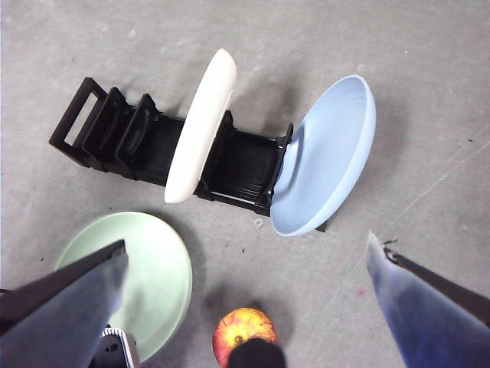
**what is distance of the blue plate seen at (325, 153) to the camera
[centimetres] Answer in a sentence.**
It's 43.0 cm away.

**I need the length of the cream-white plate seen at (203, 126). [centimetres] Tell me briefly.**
Roughly 17.7 cm.

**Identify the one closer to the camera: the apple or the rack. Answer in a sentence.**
The apple is nearer the lens.

